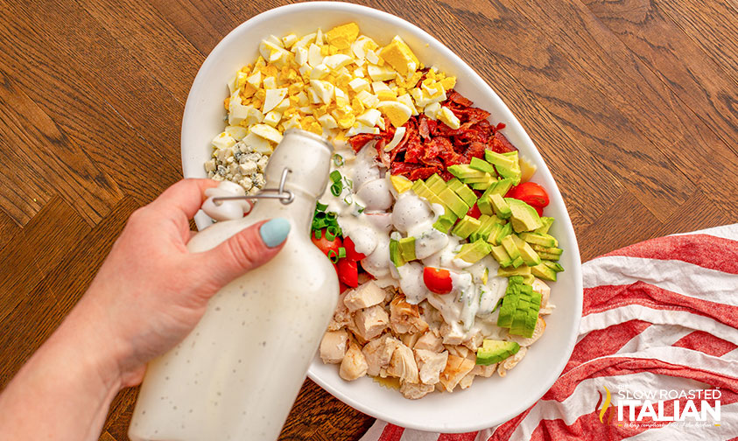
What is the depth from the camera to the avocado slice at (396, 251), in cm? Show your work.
Edge pixels: (390, 239), (400, 266)
Physical size across the view ≈ 2.3 cm
Size in the image = √((400 − 390)² + (266 − 239)²) = 29 px
Focal length ≈ 790 px
Depth = focal length × physical size / size in the image = 790 × 2.3 / 29 = 62.7 cm
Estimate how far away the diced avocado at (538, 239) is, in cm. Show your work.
Edge pixels: (518, 235), (558, 242)
Physical size across the view ≈ 3.3 cm
Size in the image = √((558 − 518)² + (242 − 235)²) = 41 px
Depth = focal length × physical size / size in the image = 790 × 3.3 / 41 = 63.6 cm
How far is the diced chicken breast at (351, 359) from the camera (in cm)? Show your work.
Edge pixels: (353, 343), (353, 380)
Physical size across the view ≈ 3.1 cm
Size in the image = 380 − 343 = 37 px
Depth = focal length × physical size / size in the image = 790 × 3.1 / 37 = 66.2 cm
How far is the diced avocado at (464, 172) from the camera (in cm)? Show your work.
Edge pixels: (447, 167), (485, 175)
Physical size across the view ≈ 3.1 cm
Size in the image = √((485 − 447)² + (175 − 167)²) = 39 px
Depth = focal length × physical size / size in the image = 790 × 3.1 / 39 = 62.8 cm
